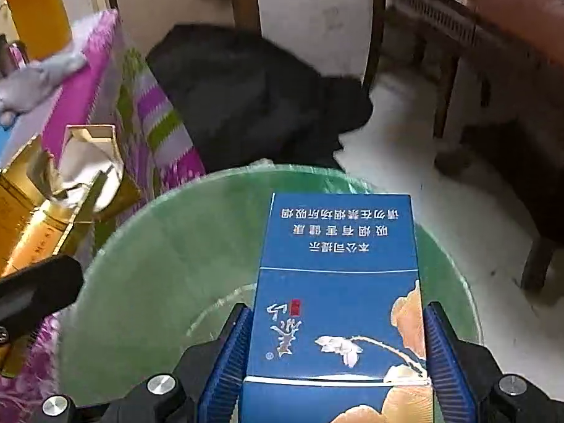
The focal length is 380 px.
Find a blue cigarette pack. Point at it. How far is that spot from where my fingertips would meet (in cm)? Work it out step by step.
Where the fingertips would meet: at (340, 319), depth ≈ 12.9 cm
Blue cigarette pack: at (336, 387), depth ≈ 9.9 cm
Forward = object depth − fingertip depth = 9.9 − 12.9 = -3.0 cm
Right of the fingertips ≈ -0.1 cm
Down from the fingertips ≈ 1.2 cm
Distance = √(forward² + right² + down²) = √((-3.0)² + (-0.1)² + 1.2²) = 3.2 cm
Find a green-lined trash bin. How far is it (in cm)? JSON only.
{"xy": [161, 289], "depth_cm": 26.7}
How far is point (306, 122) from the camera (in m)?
1.305
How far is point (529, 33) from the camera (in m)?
0.399
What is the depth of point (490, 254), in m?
1.061
